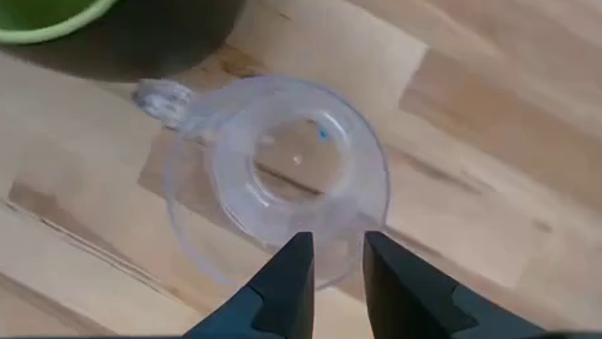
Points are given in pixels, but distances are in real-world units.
Euclidean point (115, 240)–point (364, 147): 14.4 cm.
farther object (point (527, 312) | point (405, 337)): Point (527, 312).
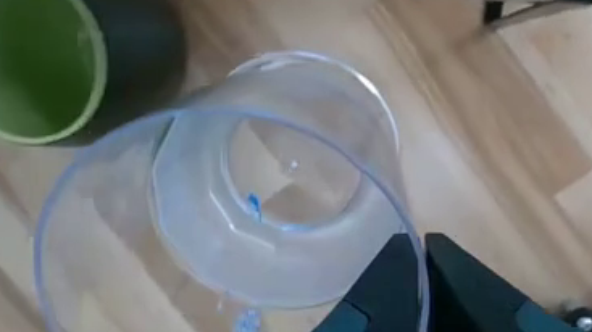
Euclidean point (447, 250)–point (389, 20): 25.4 cm.
farther object (point (254, 269) | point (531, 255)): Point (531, 255).
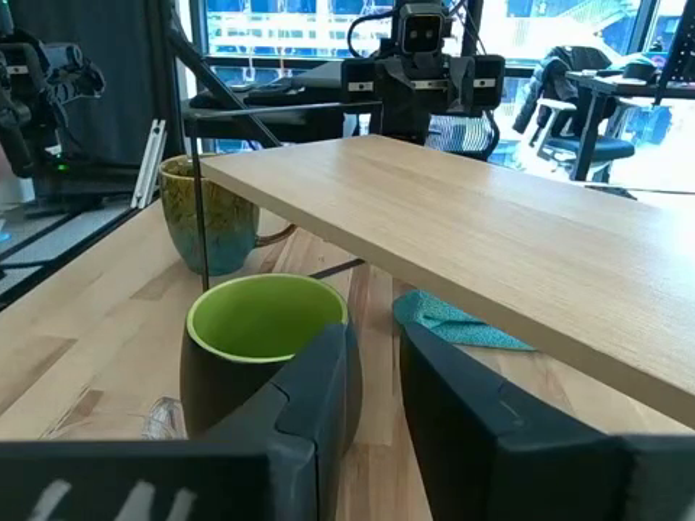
Euclidean point (513, 271)–point (398, 316): 22.3 cm.
farther object (point (668, 411) | point (411, 293)): Point (411, 293).
